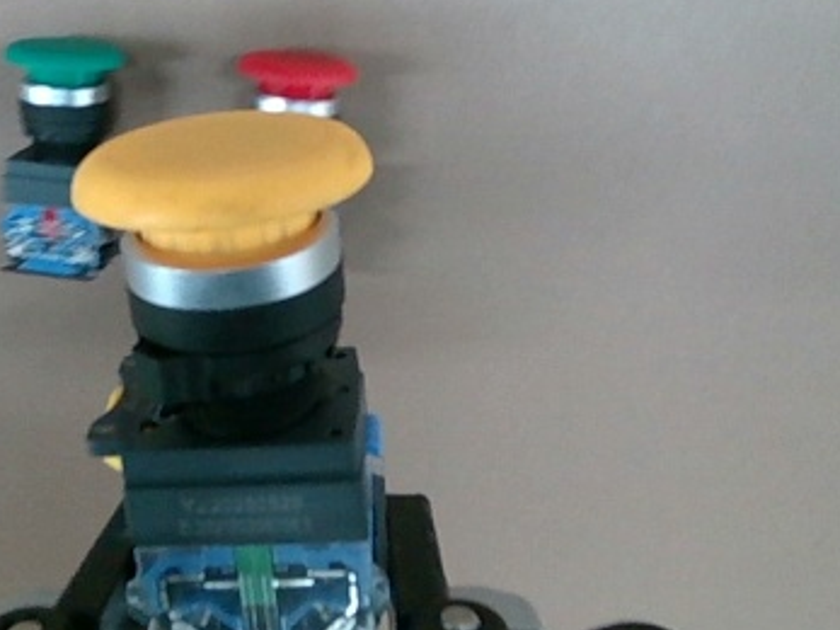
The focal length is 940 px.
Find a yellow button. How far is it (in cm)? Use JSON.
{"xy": [216, 187], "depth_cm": 12.1}
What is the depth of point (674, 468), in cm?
34.7
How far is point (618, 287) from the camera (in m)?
0.33
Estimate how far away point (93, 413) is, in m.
0.36
